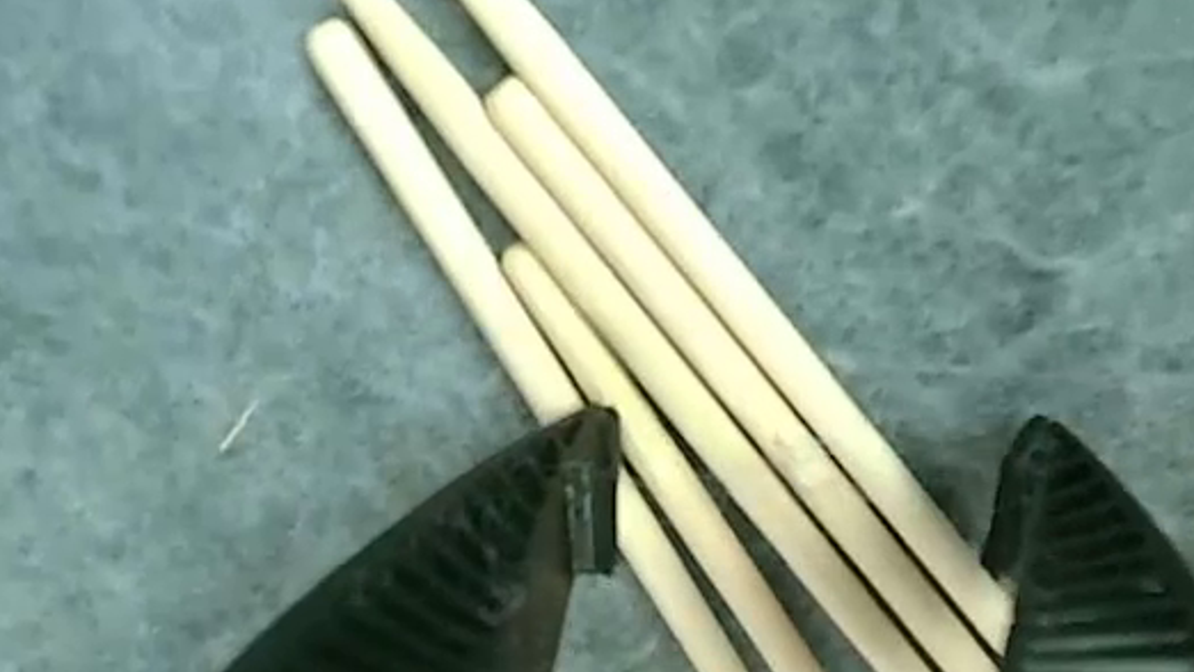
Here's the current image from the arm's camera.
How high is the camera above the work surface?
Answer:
Around 10.7 cm.
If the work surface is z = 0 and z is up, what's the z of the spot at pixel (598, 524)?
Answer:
Around 1.6 cm.
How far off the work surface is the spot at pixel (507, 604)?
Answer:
Around 3.4 cm.
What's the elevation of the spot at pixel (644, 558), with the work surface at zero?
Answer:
Around 0.0 cm.
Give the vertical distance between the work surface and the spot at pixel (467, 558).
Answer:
Around 2.9 cm.
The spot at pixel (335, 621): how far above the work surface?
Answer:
Around 3.8 cm.
